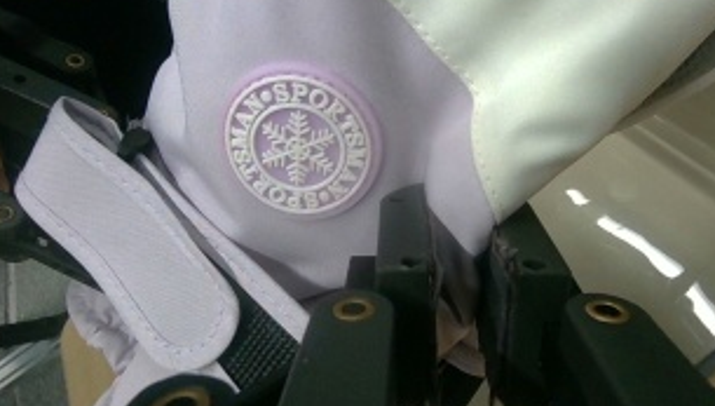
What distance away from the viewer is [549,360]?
0.075 m

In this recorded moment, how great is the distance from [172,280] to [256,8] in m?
0.074

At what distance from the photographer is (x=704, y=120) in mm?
251

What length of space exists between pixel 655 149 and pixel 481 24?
0.248m

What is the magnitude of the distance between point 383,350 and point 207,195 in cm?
5.2

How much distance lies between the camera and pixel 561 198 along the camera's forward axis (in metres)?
0.282

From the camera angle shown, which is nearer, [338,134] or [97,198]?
[338,134]

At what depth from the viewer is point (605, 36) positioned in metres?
0.068

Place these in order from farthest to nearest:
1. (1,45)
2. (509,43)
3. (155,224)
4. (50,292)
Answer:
(50,292) > (1,45) > (155,224) > (509,43)

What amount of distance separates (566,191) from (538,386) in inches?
8.98

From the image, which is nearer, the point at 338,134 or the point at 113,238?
the point at 338,134

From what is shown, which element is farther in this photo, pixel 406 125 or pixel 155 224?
pixel 155 224

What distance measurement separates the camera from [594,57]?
6.9cm

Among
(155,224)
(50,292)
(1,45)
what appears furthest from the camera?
(50,292)

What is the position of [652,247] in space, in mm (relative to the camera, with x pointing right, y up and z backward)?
(151, -23, -248)

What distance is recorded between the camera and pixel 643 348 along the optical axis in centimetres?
5.9

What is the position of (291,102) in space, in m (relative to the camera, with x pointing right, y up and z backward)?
(-0.010, 0.016, -0.083)

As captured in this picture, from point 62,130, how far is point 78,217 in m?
0.023

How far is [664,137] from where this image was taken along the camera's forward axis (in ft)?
0.898

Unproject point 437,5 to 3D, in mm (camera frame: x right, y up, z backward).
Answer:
(12, 30, -77)

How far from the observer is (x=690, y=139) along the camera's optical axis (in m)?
0.265

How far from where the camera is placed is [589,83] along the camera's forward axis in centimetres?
7.0
